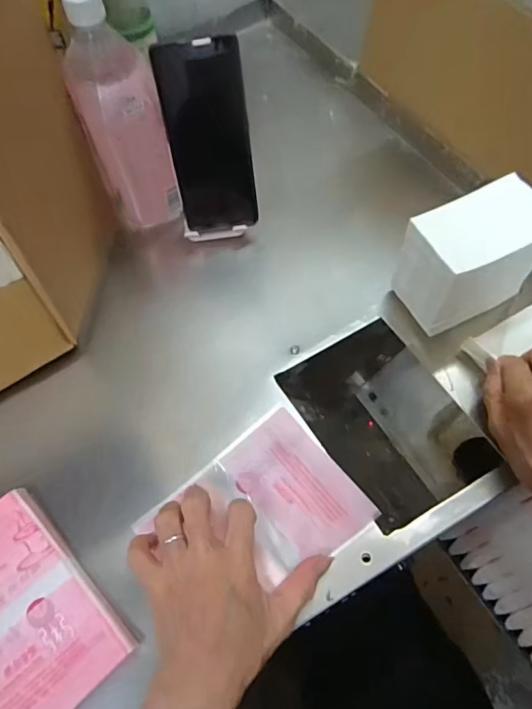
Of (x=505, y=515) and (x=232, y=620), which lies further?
(x=505, y=515)

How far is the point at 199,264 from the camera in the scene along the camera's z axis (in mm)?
539

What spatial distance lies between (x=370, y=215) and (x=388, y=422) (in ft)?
0.80

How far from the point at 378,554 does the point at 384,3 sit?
1.821 ft

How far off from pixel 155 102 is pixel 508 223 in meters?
0.32

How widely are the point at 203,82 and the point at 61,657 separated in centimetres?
48.0

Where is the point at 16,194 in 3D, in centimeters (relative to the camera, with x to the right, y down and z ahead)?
(-18.9, -11.7, 37.0)

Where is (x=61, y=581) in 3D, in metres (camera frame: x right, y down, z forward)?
(-0.154, 0.172, 0.333)

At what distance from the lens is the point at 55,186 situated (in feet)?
1.39

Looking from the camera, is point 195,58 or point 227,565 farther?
point 195,58

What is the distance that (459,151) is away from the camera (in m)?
0.53

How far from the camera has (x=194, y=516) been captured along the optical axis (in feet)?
1.05

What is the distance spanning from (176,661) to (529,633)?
0.33 metres

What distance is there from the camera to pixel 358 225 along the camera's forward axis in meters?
0.53

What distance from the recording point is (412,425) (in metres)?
0.57

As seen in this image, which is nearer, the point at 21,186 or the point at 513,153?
the point at 21,186

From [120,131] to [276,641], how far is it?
45.0 cm

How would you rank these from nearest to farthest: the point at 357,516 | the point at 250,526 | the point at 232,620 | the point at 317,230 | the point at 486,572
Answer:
1. the point at 232,620
2. the point at 250,526
3. the point at 357,516
4. the point at 486,572
5. the point at 317,230

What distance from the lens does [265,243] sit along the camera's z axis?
0.54m

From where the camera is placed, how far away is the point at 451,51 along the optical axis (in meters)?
0.49

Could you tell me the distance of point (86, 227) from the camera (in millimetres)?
475

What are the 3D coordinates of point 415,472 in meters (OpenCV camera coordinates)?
(0.178, 0.144, 0.549)

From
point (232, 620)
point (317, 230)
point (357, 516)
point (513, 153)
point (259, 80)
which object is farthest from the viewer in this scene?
point (259, 80)
